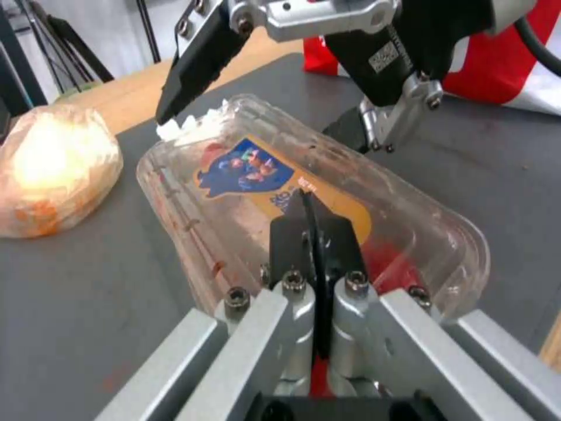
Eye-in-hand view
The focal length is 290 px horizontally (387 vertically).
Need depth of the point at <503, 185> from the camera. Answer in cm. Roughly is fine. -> around 18 centimeters
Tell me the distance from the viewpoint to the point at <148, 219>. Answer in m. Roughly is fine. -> around 0.22 meters
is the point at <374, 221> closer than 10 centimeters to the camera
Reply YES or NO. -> NO
